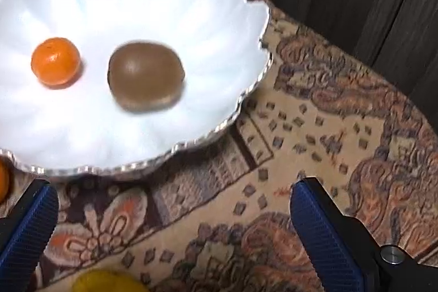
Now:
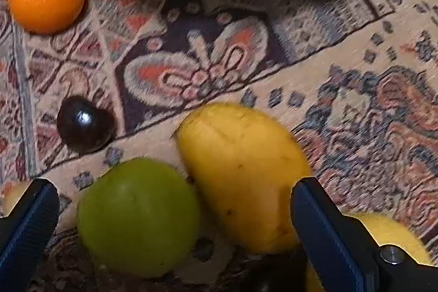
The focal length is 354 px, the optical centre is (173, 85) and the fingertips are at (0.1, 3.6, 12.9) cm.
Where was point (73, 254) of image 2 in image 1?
out of view
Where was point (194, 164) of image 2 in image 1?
out of view
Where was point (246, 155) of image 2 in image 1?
out of view
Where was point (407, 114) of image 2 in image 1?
[271, 256]
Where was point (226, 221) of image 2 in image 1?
out of view
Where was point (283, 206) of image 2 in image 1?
out of view
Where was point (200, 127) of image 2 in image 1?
[81, 289]
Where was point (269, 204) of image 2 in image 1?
out of view
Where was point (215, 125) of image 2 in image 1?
[90, 289]
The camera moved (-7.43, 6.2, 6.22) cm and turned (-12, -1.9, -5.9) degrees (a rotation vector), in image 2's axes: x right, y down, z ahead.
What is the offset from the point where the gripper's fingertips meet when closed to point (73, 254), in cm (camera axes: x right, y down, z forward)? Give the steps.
Same point in image 1: out of view, so can't triangulate
Estimated depth ≈ 14.7 cm
Right of the camera ≈ -4.7 cm
Down from the camera ≈ 7.9 cm
Offset = (right, down, depth) − fingertips = (-4.7, 7.9, 14.7) − (0.1, 3.6, 12.9) = (-4.8, 4.3, 1.8) cm
Is that point where the fingertips would close? no
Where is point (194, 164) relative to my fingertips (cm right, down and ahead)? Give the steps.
Same point in image 1: out of view, so can't triangulate
Estimated depth ≈ 15.1 cm
Right of the camera = (x − centre x) × depth / focal length = (194 − 173) × 15.1 / 354 = 0.9 cm
Down from the camera = (y − centre y) × depth / focal length = (164 − 85) × 15.1 / 354 = 3.4 cm
Offset = (right, down, depth) − fingertips = (0.9, 3.4, 15.1) − (0.1, 3.6, 12.9) = (0.8, -0.2, 2.2) cm
Is that point where the fingertips would close? no
